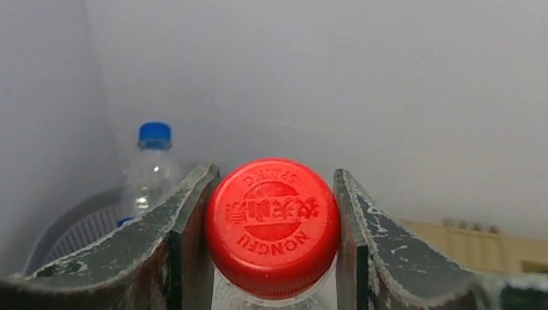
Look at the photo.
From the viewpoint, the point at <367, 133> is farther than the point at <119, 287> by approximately 47.3 centimeters.
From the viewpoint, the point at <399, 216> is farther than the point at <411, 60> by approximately 12.3 centimeters.
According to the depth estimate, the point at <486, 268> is 51.1 centimeters from the camera.
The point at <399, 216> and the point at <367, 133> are 12.4 centimeters apart.
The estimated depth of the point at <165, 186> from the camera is 49.8 centimeters.
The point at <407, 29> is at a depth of 45.7 centimeters.
